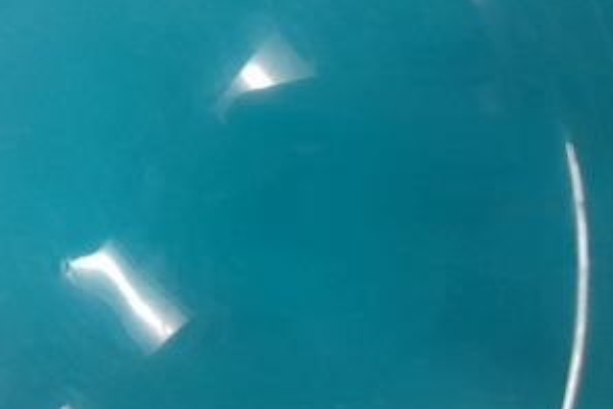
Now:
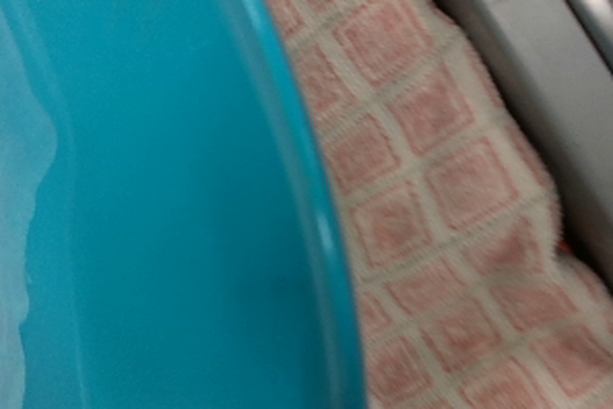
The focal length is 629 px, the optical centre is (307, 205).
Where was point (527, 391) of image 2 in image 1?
out of view
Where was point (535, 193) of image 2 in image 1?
out of view
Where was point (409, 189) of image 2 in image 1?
out of view
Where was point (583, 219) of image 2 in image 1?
out of view
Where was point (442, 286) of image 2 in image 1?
out of view
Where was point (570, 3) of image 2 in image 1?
out of view
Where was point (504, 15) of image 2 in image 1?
out of view
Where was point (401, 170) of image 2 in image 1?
out of view
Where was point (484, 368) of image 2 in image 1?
out of view
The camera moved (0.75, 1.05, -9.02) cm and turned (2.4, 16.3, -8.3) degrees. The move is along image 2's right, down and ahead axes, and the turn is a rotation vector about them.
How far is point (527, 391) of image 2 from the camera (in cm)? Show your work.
In image 1: out of view, so can't triangulate
Estimated depth ~ 16.9 cm
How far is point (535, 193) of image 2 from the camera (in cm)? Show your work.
In image 1: out of view, so can't triangulate
Estimated depth ~ 14.8 cm
